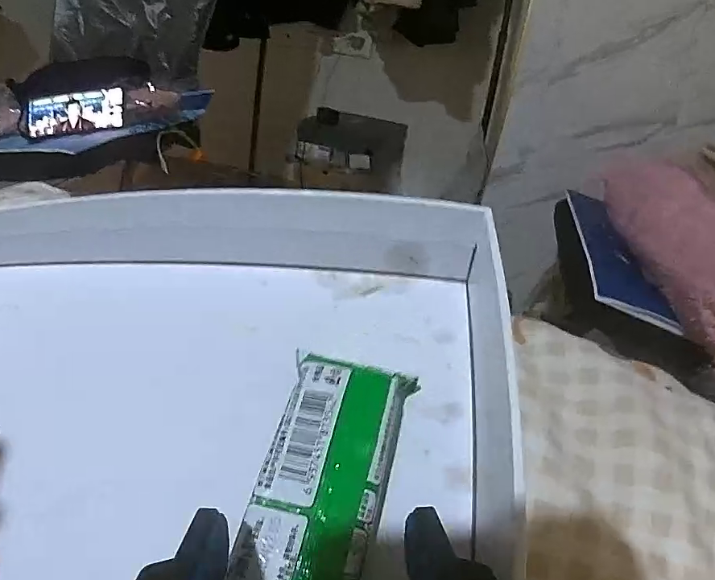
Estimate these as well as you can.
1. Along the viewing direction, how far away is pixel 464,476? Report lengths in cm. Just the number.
14.1
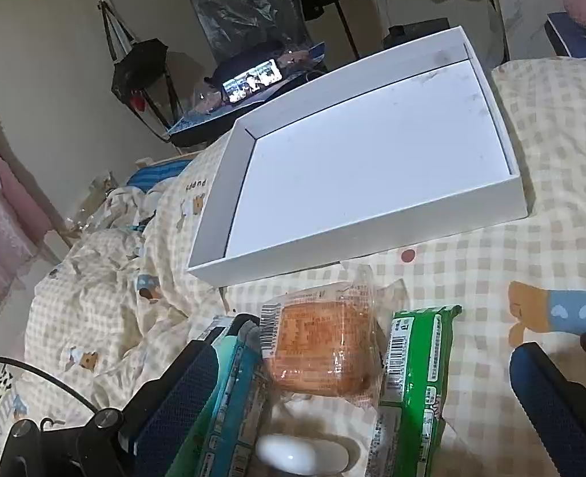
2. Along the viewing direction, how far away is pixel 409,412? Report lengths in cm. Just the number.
14.6
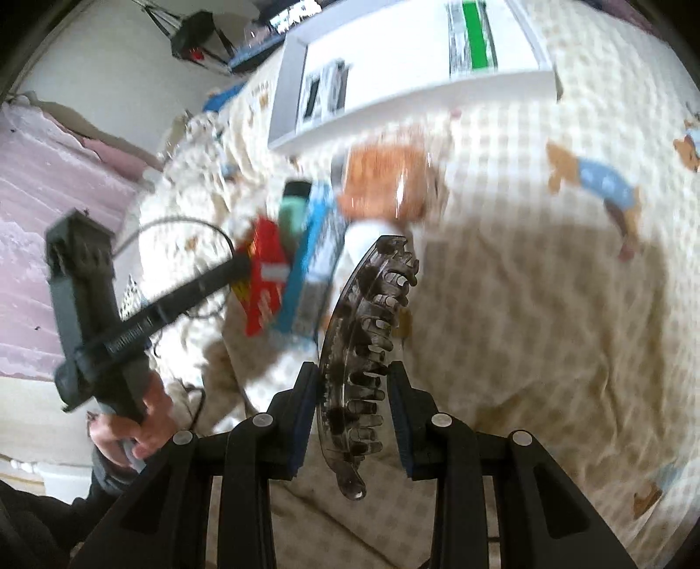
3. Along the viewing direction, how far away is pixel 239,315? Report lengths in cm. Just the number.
26.0
